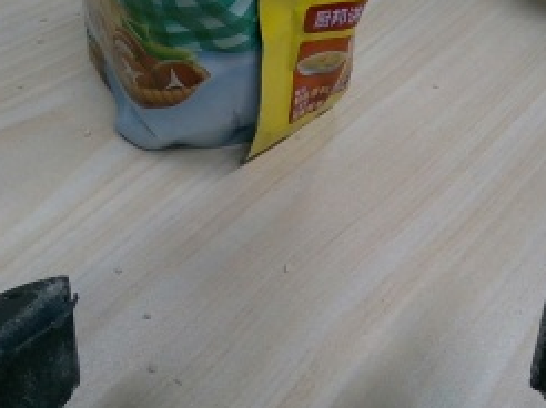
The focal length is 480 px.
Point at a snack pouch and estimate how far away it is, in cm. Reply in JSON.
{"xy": [191, 58], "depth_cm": 11.2}
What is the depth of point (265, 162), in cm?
15.2
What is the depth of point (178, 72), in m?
0.115
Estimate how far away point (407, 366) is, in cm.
12.4
